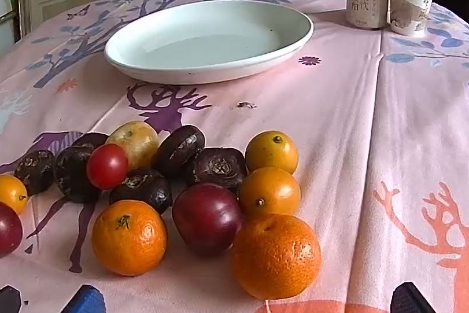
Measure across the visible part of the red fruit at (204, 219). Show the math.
True span: about 3.7 cm
Edge pixels: (179, 232), (237, 203)
Span in the image = sqrt((237 - 179)^2 + (232 - 203)^2) = 65 px
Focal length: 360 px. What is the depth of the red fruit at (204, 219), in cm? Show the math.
Distance from the camera = focal length * true span / span in the image = 360 * 3.7 / 65 = 20.5 cm
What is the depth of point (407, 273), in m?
0.191
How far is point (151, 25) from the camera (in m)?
0.468
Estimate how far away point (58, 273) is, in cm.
20.3
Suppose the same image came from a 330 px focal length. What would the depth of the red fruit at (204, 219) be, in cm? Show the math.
Distance from the camera = focal length * true span / span in the image = 330 * 3.7 / 65 = 18.8 cm
